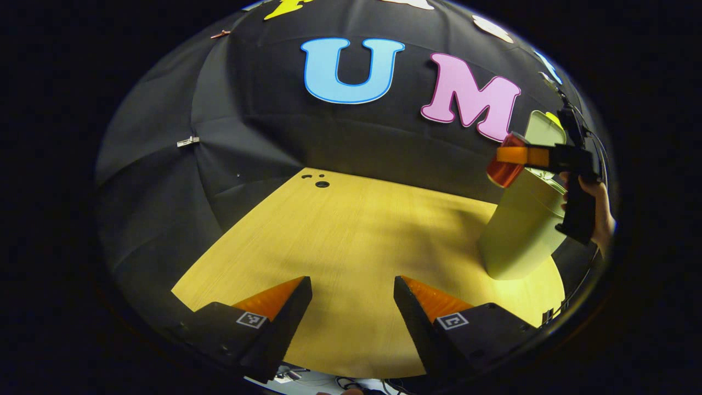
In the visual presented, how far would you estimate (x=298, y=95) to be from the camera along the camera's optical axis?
490mm

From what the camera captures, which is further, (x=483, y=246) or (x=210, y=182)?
(x=210, y=182)

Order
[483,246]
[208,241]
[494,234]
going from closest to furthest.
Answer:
1. [494,234]
2. [483,246]
3. [208,241]

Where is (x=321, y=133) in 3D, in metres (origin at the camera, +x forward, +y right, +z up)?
(0.599, -0.112, 0.300)

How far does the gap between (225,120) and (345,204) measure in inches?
24.29

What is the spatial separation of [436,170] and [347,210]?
0.384m

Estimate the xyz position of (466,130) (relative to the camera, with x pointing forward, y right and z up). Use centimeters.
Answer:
(45.6, 39.2, 28.5)

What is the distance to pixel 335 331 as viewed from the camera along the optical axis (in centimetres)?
20.7

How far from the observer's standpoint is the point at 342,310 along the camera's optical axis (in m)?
0.249

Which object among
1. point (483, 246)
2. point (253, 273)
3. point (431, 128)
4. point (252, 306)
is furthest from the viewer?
point (431, 128)

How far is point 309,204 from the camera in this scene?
532 millimetres

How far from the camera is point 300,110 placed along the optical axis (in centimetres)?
53.6

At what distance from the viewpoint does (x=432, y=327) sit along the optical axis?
67 mm

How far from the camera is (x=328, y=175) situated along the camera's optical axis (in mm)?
736

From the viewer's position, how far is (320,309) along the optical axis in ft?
0.805

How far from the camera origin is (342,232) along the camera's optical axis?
437 mm

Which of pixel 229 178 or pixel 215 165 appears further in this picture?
pixel 229 178

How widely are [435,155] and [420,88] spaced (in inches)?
10.96

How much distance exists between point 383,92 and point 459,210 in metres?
0.546

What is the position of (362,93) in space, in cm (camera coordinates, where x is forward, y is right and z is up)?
(46.0, 3.5, 40.2)

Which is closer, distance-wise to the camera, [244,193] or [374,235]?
[374,235]

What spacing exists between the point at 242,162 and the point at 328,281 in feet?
2.121

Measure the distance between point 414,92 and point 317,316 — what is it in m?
0.691
